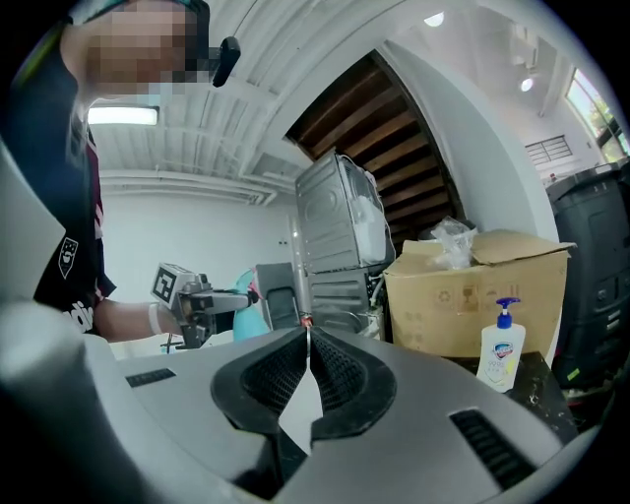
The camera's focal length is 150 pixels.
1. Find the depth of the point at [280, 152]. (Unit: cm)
162.8
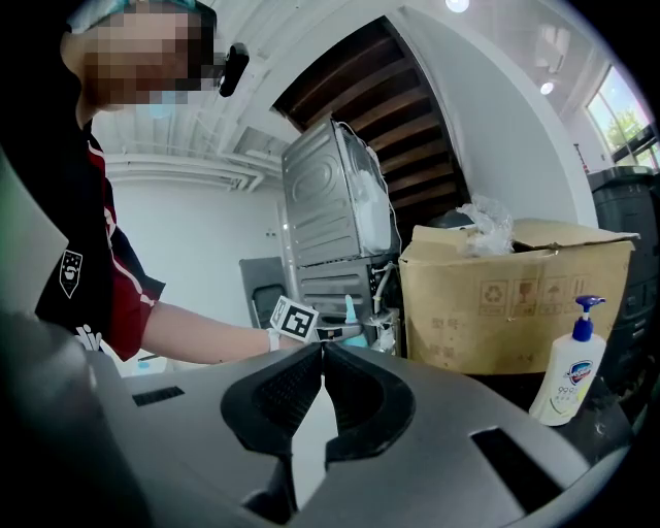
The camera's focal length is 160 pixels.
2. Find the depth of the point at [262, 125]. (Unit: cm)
121.8
